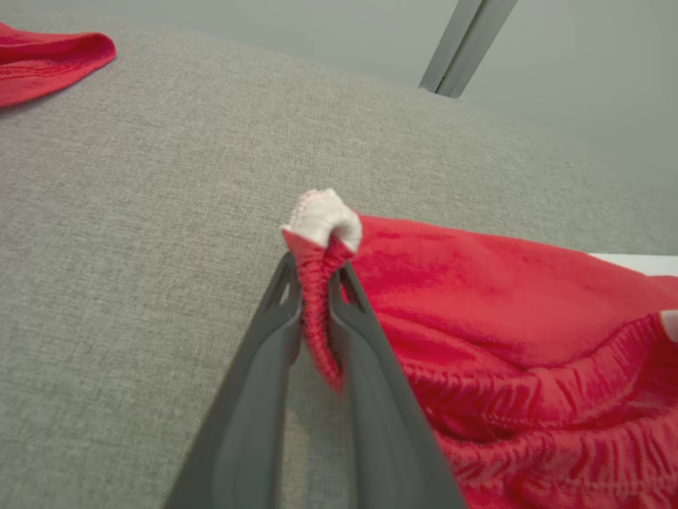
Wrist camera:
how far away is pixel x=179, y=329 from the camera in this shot About 4.7 inches.
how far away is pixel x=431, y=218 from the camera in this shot About 7.4 inches.
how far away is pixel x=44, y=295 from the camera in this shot About 4.4 inches.
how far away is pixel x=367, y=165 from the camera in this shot About 7.9 inches.
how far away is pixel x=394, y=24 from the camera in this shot About 20.3 inches.
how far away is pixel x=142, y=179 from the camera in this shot About 6.0 inches.
